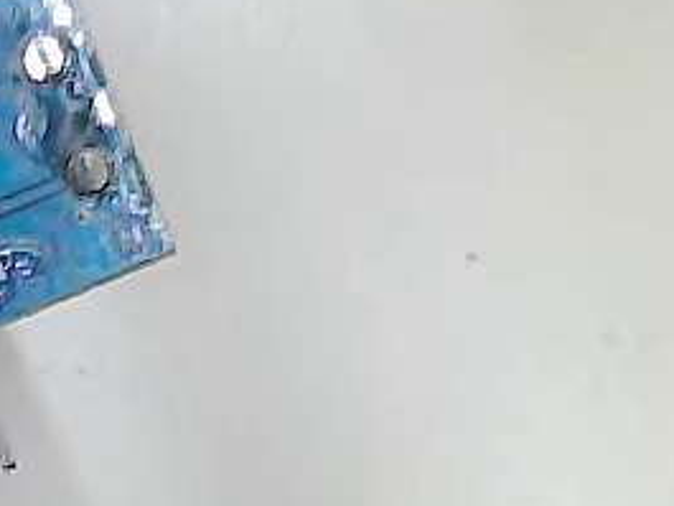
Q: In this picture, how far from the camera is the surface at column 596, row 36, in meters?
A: That's 0.249 meters.
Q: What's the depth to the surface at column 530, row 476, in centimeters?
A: Maybe 24.4 centimeters.
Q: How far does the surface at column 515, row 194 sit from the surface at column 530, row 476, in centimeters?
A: Best guess: 4.0 centimeters.
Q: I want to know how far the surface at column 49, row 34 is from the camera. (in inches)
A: 6.0 inches, roughly.
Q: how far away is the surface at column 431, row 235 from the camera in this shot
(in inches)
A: Roughly 9.5 inches from the viewpoint.
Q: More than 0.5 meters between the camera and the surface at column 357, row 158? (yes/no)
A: No.
